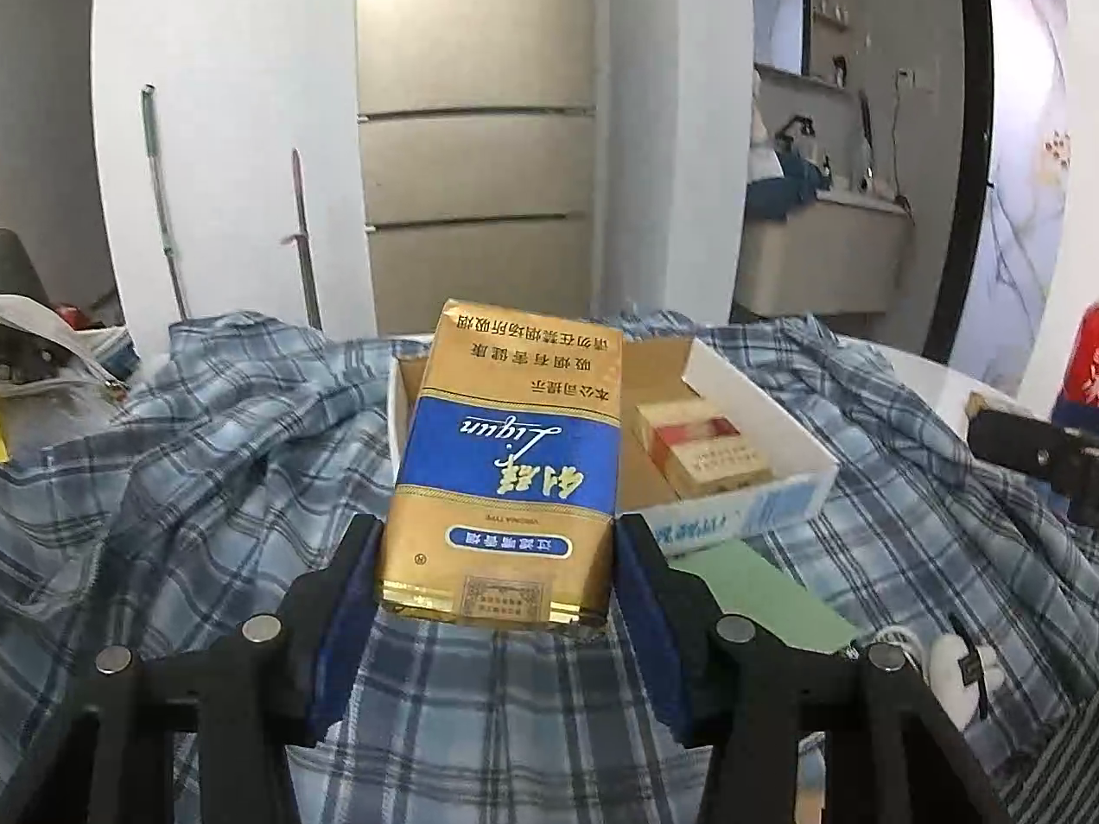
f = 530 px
The span of the gold-and-blue cigarette pack at pixel column 505, row 461 from edge to edge is 5.0 cm.
The distance from the camera to the gold-and-blue cigarette pack at pixel column 505, row 461 is 12.0 cm.
In the real scene, the plaid cloth at pixel column 482, row 738 and the gold-and-blue cigarette pack at pixel column 505, row 461 are separated by 12.8 cm, point to point.
